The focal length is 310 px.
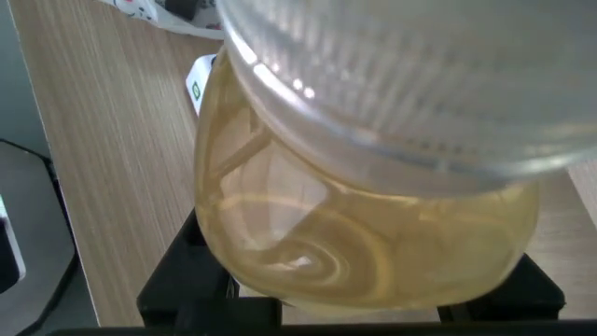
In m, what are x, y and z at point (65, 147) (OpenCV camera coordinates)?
(-0.219, -0.019, 0.285)

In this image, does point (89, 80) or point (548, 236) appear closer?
point (548, 236)

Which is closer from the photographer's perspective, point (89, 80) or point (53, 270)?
point (89, 80)

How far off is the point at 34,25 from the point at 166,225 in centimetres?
23.8

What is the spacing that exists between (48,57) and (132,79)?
7.5 cm

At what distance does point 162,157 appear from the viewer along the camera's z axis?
32.6 cm

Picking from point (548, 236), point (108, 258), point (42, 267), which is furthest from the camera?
point (42, 267)

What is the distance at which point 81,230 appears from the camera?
0.273m

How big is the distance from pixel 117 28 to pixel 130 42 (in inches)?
0.78

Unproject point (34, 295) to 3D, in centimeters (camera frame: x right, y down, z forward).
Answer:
(-67.3, 32.7, 76.8)

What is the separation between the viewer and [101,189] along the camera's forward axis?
290 mm

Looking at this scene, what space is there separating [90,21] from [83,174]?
6.71 inches

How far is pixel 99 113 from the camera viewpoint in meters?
0.307

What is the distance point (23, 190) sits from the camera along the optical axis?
79.7 cm

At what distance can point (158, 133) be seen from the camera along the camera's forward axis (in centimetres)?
33.0

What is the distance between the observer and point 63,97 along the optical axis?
295 mm

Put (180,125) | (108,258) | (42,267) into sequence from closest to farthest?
(108,258), (180,125), (42,267)

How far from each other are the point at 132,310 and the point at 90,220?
9.1 cm

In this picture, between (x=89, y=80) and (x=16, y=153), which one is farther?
(x=16, y=153)

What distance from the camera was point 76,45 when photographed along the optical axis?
0.314m

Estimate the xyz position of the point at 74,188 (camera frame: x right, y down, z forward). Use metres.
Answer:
(-0.208, 0.019, 0.280)

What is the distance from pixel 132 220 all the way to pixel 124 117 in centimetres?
10.9

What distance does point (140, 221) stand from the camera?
299 mm
